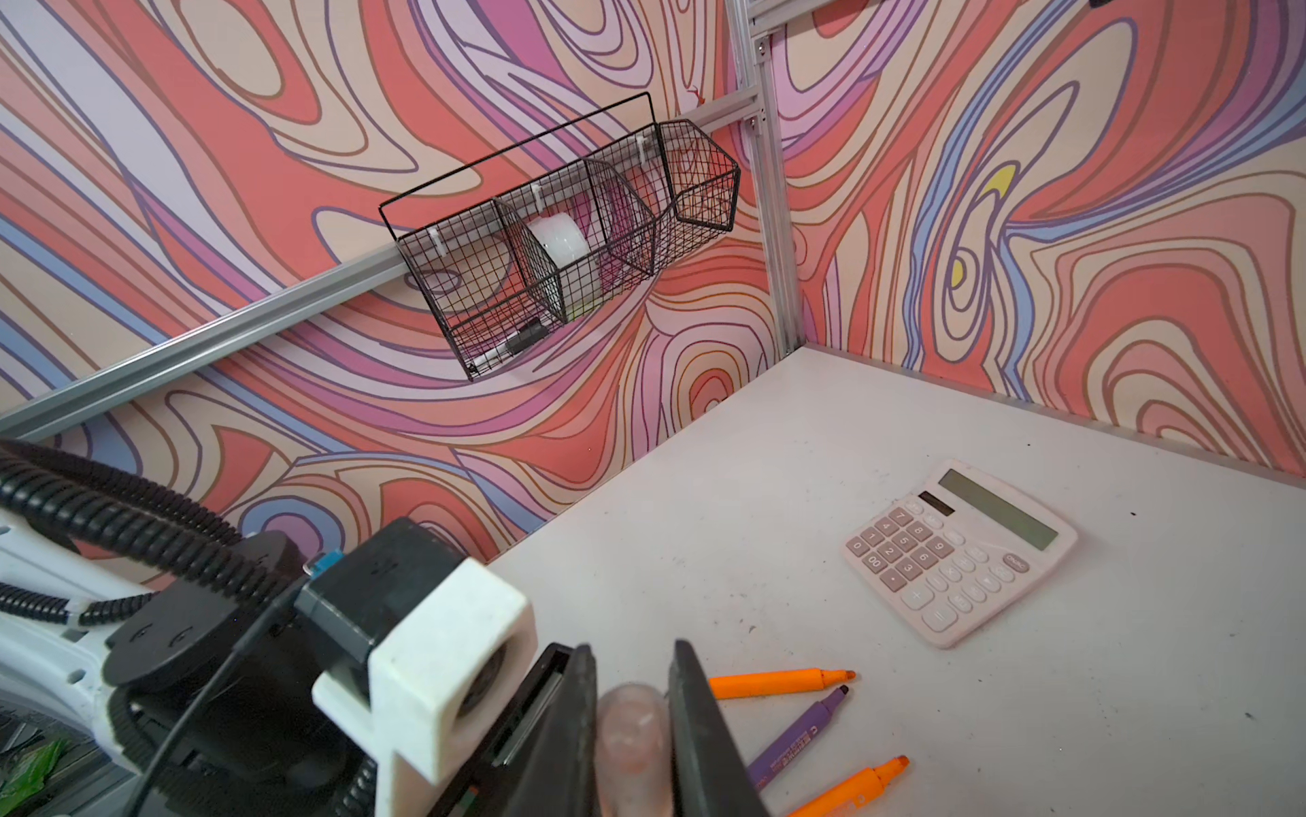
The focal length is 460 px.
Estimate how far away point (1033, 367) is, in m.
0.542
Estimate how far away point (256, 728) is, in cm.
15.2
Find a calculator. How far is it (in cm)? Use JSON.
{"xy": [959, 549], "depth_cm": 40.3}
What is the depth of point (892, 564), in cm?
41.9
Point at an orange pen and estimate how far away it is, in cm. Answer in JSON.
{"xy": [805, 679], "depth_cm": 37.1}
